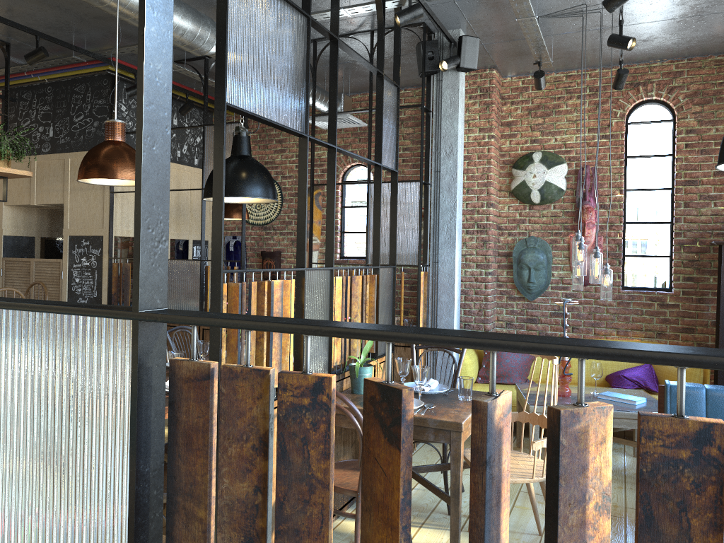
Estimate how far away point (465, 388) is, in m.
3.329
